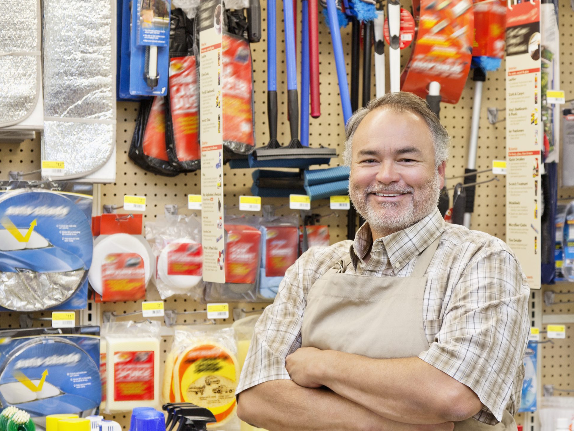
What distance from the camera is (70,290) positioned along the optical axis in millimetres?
2940

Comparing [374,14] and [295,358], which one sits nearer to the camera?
[295,358]

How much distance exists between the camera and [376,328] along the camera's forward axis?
6.22 ft

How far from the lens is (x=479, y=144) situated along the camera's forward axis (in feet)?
12.8

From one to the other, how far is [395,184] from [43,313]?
1673 mm

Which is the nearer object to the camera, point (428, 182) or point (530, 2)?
point (428, 182)

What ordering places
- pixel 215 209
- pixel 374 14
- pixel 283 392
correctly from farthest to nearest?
1. pixel 374 14
2. pixel 215 209
3. pixel 283 392

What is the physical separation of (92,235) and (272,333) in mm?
1257

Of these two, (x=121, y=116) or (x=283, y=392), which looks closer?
(x=283, y=392)

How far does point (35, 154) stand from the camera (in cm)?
316

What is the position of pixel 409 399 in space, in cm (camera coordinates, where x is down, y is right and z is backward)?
(39, 26, -172)

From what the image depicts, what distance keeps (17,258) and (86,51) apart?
795 mm

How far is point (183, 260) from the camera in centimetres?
319

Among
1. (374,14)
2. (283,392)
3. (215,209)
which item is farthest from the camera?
(374,14)

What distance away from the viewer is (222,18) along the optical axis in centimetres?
271

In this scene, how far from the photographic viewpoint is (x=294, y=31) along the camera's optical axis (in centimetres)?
334

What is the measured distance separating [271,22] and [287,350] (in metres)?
1.68

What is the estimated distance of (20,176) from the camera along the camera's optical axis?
309 centimetres

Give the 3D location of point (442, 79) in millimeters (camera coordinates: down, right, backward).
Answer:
(-588, 673, -3491)

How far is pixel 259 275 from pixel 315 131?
72 centimetres

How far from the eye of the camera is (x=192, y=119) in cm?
320

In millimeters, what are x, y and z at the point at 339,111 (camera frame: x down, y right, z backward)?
(-470, 239, -3650)

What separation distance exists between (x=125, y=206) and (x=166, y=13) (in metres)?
0.75
